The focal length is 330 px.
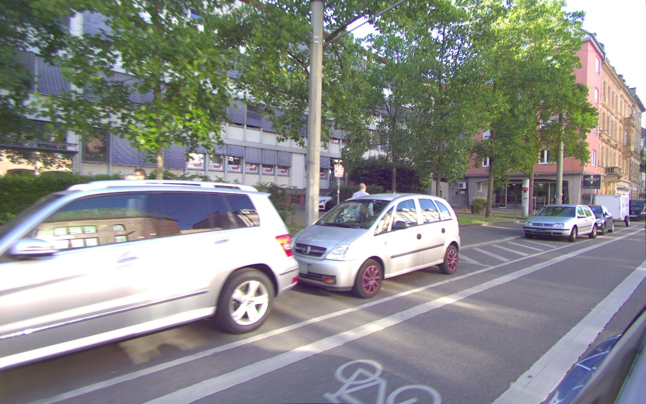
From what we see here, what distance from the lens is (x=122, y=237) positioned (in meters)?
3.00

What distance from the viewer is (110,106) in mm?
8949

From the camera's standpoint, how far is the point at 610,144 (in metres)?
37.9

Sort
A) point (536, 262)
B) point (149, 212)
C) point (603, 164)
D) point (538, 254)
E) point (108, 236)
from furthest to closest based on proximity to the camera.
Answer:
1. point (603, 164)
2. point (538, 254)
3. point (536, 262)
4. point (149, 212)
5. point (108, 236)

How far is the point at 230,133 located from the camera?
24670 mm

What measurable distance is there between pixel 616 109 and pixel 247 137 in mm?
43169

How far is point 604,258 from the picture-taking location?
859 centimetres

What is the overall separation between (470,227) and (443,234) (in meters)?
10.4

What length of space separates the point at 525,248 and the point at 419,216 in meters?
6.19

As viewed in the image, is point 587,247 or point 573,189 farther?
point 573,189

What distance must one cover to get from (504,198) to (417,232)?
137 ft

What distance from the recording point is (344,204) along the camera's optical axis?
22.1ft

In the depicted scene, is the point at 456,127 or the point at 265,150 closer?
the point at 456,127

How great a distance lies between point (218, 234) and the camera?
351 centimetres

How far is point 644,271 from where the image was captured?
23.3 ft

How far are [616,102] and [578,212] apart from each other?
3767 cm

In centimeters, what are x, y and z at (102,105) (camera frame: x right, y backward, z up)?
(-572, -881, 235)

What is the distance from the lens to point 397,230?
5.62 metres

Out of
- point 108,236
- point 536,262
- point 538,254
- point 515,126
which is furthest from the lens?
point 515,126

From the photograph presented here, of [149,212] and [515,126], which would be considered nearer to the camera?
[149,212]

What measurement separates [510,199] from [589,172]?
973 cm

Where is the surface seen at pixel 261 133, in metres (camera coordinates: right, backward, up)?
(-4.45, -26.20, 4.91)

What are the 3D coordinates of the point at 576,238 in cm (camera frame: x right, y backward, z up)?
(1002, -1297, -153)
